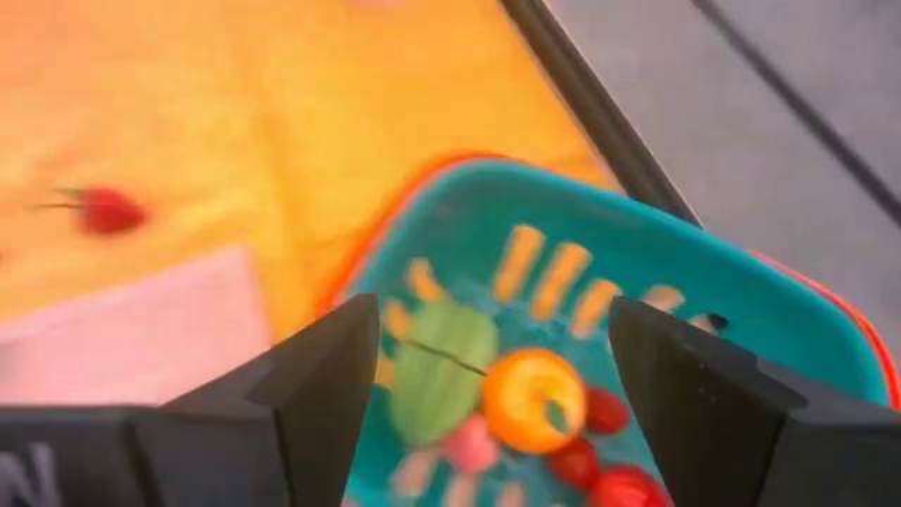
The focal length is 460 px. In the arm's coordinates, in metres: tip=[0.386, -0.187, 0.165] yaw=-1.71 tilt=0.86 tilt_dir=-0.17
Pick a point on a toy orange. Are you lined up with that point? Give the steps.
Toy orange: pixel (532, 382)
Spot straight below the gripper: (458, 421)
Error right in the picture ≈ 0.036 m
Error up in the picture ≈ 0.016 m
Picture right, in the arm's axes = (cos(yaw), sin(yaw)) = (cos(-1.71), sin(-1.71)) = (-0.139, -0.990)
Picture up, in the arm's axes = (-sin(yaw), cos(yaw)) = (0.990, -0.139)
Move = error right × picture right + error up × picture up = 0.036 × (-0.139, -0.990) + 0.016 × (0.990, -0.139) = (0.011, -0.038) m
New position = tip + move = (0.386, -0.187) + (0.011, -0.038) = (0.397, -0.225) m
Length of the move = √(0.011² + (-0.038)²) = 0.040 m
Lined up (within 0.02 m)? 0.040 ≥ 0.02, so no
